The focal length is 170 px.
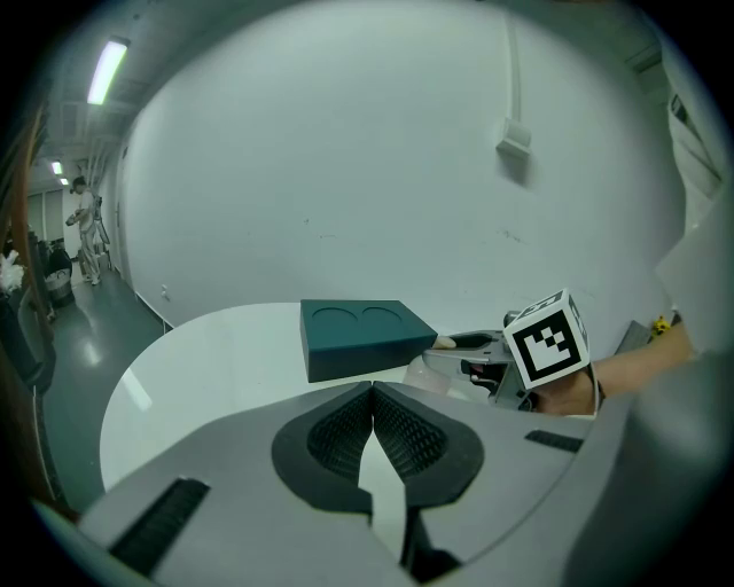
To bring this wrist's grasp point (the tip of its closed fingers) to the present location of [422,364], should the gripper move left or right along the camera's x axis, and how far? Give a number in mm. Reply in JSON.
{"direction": "right", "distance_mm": 68}

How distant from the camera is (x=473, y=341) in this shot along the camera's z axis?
8.94 inches

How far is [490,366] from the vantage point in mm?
165

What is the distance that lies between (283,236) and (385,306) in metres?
0.41

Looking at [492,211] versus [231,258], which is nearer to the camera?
[492,211]

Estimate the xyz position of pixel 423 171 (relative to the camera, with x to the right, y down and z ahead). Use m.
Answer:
(0.142, -0.321, 0.386)

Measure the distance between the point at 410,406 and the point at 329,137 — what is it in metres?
0.62

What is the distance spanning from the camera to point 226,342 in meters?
0.25

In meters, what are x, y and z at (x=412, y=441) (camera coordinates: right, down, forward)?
(0.019, 0.066, 0.063)

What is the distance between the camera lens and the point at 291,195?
0.47 m

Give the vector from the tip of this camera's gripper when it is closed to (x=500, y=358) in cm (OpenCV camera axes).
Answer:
(13.3, 1.6, 4.4)

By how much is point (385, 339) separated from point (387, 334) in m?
0.02

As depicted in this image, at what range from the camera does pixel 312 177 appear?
1.458 feet

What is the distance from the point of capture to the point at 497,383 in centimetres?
16.1

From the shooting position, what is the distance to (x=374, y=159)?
399mm

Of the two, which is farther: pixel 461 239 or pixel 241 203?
pixel 241 203

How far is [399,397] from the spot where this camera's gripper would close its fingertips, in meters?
0.03

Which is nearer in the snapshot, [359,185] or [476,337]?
[476,337]

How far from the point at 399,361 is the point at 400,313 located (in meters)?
0.11

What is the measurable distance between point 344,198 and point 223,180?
1.832ft

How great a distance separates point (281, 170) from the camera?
453 mm

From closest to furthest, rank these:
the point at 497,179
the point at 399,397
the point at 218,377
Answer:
1. the point at 399,397
2. the point at 218,377
3. the point at 497,179

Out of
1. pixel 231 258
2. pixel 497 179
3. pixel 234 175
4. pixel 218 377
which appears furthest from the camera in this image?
pixel 231 258

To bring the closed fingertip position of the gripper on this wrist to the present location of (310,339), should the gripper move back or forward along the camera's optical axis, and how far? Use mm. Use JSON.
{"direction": "forward", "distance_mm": 126}

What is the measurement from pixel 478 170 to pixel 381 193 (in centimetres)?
27.2

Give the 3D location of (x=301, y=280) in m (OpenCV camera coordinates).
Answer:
(-0.230, -0.047, 0.560)

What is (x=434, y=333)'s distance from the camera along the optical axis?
32.4 cm
